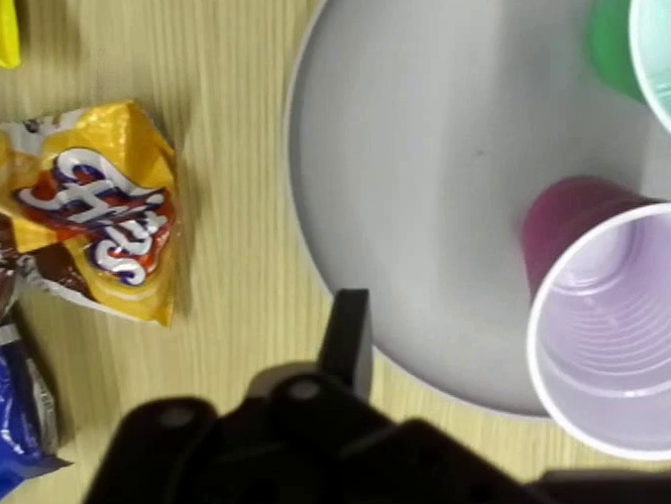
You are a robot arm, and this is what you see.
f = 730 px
For the log: distance between the pink cup @ [654, 324] and point [366, 31]?
=> Estimated: 7.2 in.
Checking: how far is the grey plate @ [403, 82] from my camera right now?
=> 13.2 in or so.
Estimate how far from the lens the orange-brown bag @ [87, 210] is.
=> About 12.9 in.
what is distance of the pink cup @ [654, 324] to the camera
=> Somewhere near 11.6 in.
Tell me the distance between the camera and point [448, 444].
=> About 3.7 in from the camera.
